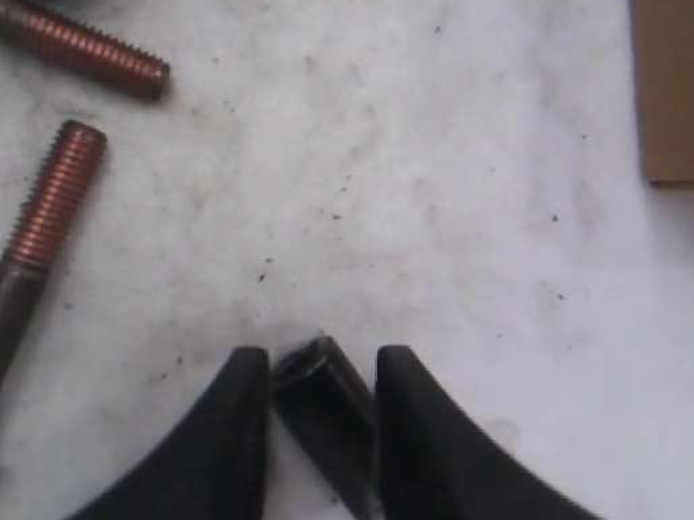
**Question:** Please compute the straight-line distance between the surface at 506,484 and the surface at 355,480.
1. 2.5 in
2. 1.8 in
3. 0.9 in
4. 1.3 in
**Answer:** 1

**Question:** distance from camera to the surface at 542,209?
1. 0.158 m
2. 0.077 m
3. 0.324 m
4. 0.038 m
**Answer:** 1

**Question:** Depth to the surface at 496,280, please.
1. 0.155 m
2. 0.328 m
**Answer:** 1

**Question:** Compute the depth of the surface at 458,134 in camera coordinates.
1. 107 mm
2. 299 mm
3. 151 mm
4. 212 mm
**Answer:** 3

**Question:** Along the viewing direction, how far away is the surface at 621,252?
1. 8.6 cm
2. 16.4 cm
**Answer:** 2

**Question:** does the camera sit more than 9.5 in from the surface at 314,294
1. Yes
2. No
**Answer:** 2

